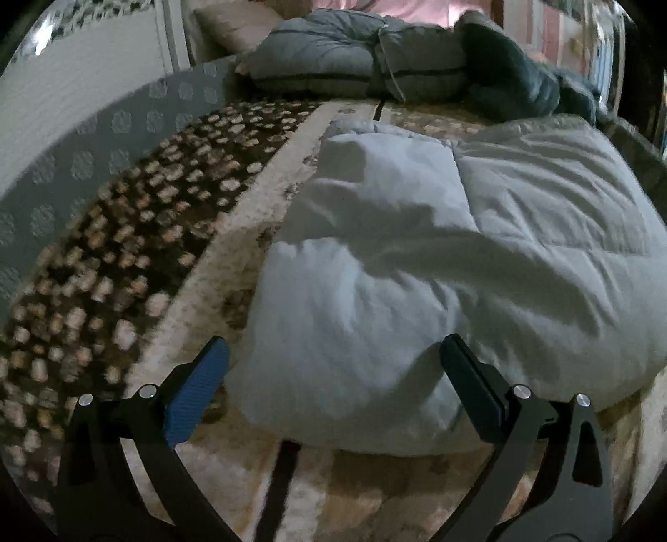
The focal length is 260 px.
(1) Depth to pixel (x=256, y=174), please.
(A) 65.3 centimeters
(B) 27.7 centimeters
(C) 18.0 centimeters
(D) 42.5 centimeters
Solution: D
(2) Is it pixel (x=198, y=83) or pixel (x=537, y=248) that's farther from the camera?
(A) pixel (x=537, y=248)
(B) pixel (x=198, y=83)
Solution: B
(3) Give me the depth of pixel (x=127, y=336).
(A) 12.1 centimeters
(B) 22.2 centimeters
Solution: B
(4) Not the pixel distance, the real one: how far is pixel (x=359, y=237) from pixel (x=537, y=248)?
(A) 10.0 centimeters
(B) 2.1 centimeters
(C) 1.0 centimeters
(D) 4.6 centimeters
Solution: A
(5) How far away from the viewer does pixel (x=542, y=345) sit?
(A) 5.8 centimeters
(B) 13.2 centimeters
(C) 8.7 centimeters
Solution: C
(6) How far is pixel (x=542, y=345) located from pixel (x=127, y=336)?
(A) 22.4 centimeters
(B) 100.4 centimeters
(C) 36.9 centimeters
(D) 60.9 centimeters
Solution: C
